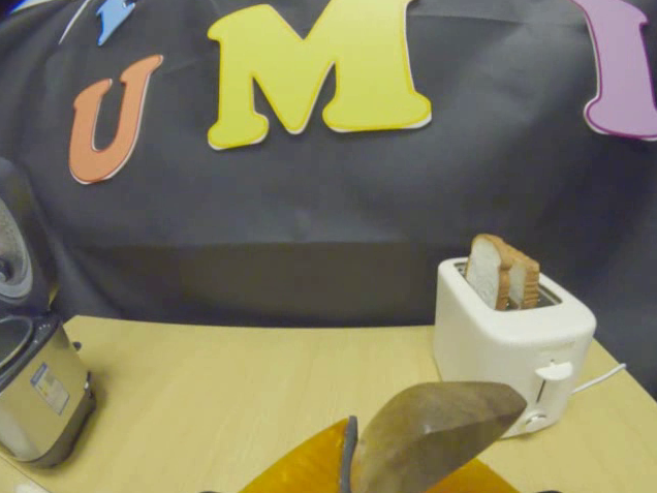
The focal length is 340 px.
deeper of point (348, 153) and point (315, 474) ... point (348, 153)
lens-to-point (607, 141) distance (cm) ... 34.6
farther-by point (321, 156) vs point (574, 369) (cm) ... 26.2
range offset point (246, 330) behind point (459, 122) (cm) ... 14.6
